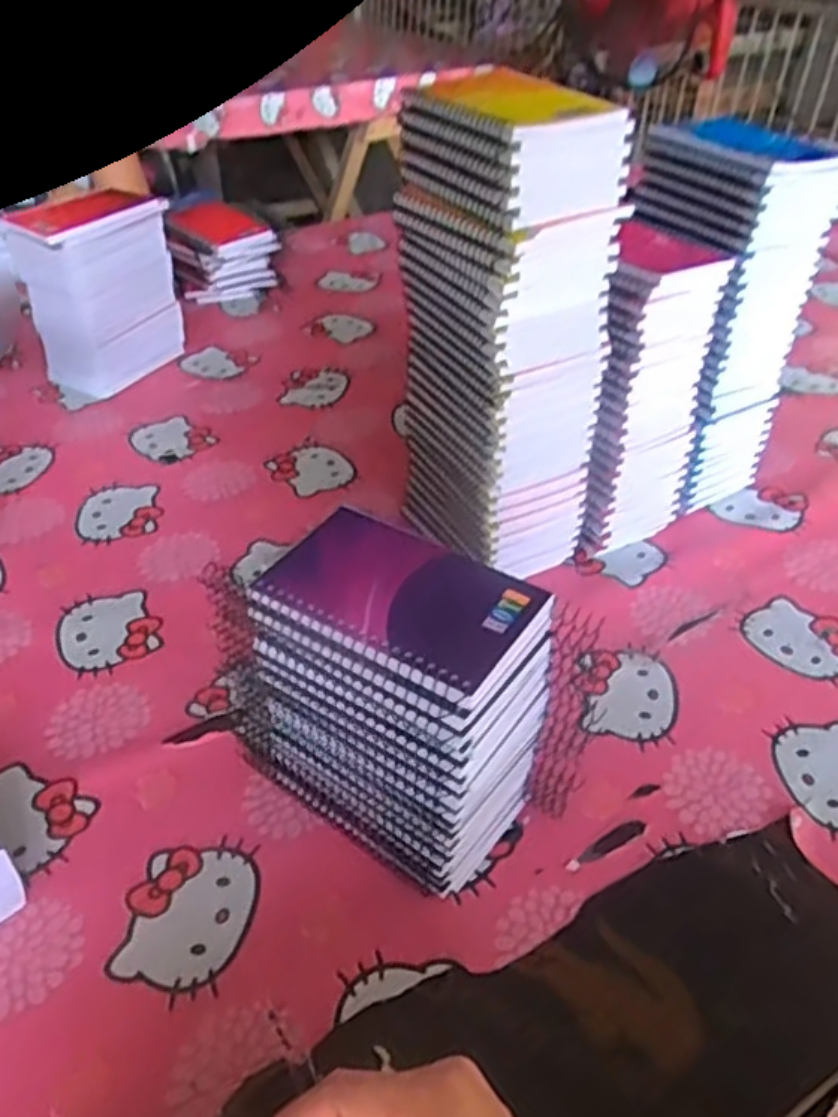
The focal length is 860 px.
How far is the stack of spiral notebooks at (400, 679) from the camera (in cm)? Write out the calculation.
Endpoints: (427, 540), (427, 891)
Physical span ≈ 19.7 cm
Span in pixels = 891 - 540 = 351 px
Distance = focal length · physical span / span in pixels = 860 · 19.7 / 351 = 48.3 cm
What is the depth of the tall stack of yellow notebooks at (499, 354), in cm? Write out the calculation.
Endpoints: (521, 73), (486, 564)
Physical span ≈ 36.0 cm
Span in pixels = √((521 - 486)² + (564 - 73)²) = 492 px
Distance = focal length · physical span / span in pixels = 860 · 36.0 / 492 = 62.9 cm
